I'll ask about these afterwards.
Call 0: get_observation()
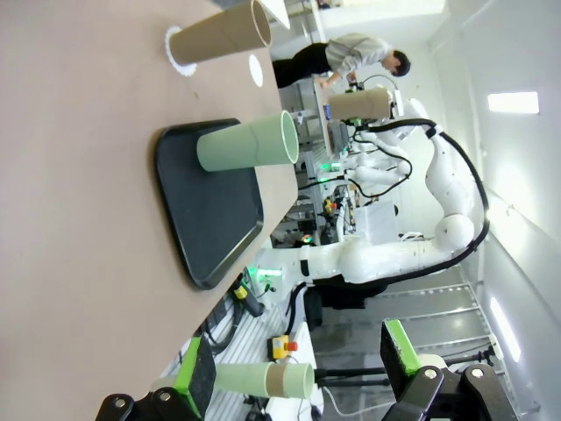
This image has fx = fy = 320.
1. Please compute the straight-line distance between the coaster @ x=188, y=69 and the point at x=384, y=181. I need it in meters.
2.10 m.
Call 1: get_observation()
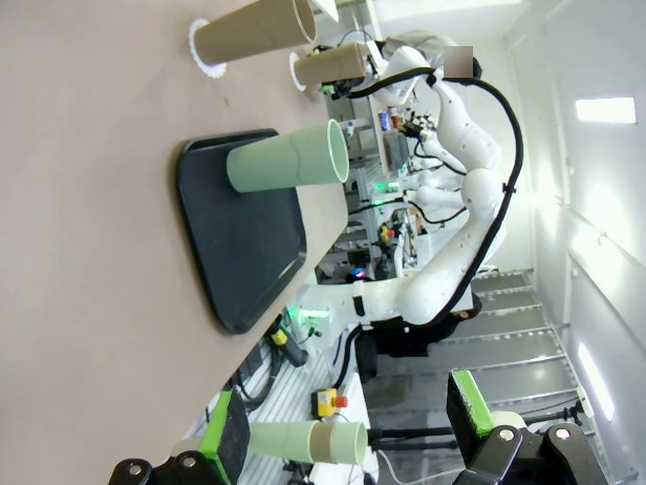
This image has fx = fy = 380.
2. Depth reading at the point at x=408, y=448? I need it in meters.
3.37 m.
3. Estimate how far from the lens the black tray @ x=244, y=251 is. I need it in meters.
0.55 m.
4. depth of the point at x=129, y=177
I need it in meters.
0.35 m.
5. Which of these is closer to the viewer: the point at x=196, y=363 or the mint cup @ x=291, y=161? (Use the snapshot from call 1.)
The point at x=196, y=363.
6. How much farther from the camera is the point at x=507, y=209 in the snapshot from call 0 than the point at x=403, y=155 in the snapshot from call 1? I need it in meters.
0.37 m.
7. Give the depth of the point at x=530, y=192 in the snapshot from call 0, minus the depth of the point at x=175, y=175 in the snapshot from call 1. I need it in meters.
1.94 m.
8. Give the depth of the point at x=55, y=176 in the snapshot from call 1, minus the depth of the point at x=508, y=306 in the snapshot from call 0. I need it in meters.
-2.58 m.
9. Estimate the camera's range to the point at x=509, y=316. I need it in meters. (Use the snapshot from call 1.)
4.30 m.
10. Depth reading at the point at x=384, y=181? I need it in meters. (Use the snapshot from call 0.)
2.38 m.
